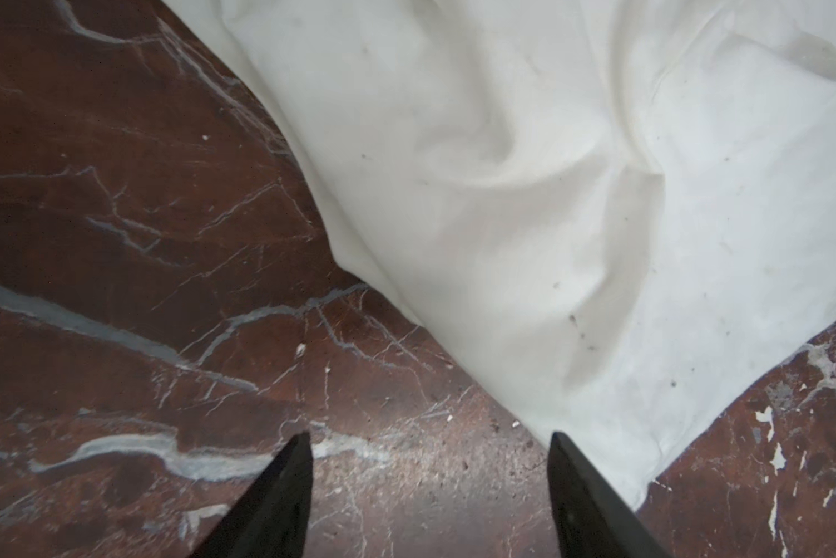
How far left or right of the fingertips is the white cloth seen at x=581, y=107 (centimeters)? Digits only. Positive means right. 5.4
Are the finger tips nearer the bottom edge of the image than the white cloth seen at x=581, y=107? yes
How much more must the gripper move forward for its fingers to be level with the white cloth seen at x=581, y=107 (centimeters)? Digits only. 7.3
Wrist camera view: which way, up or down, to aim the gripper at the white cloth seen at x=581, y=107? up
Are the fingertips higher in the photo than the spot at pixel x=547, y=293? no
